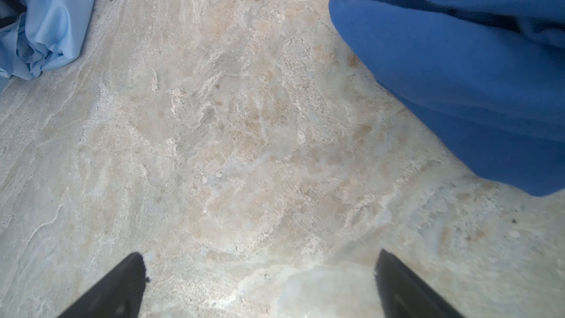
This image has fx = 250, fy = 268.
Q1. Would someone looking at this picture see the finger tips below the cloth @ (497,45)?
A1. yes

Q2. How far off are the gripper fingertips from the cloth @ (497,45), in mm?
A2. 174

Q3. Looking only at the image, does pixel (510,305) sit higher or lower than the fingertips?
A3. lower

